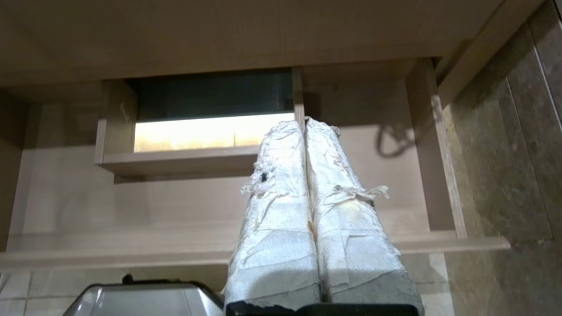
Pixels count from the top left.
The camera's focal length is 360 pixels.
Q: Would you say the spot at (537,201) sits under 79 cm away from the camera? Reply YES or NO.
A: YES
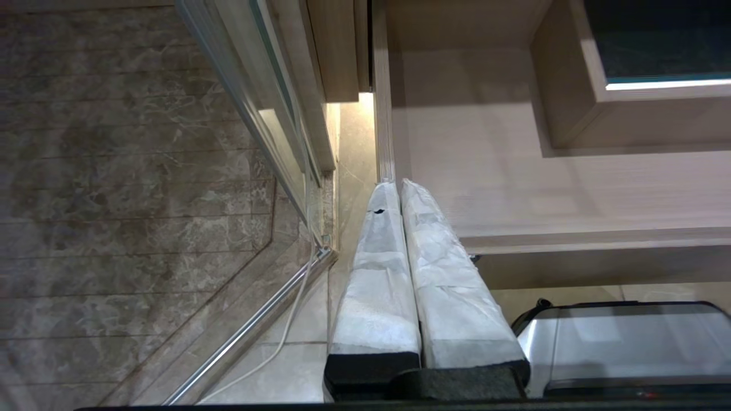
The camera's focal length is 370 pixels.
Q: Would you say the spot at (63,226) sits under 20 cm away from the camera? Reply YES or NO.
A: NO
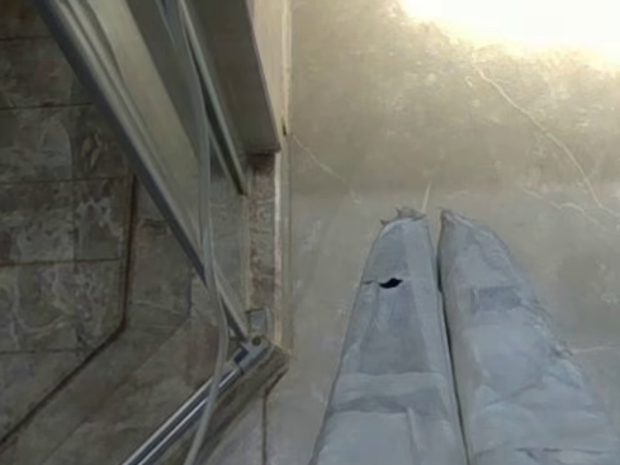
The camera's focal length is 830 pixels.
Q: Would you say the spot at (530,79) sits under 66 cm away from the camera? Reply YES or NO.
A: NO
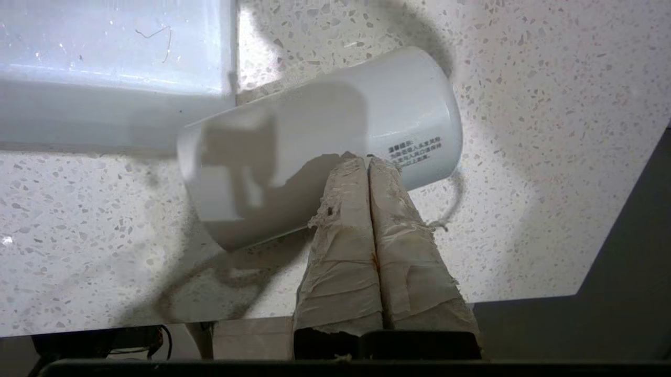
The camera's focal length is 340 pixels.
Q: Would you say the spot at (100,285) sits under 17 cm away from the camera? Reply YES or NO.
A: NO
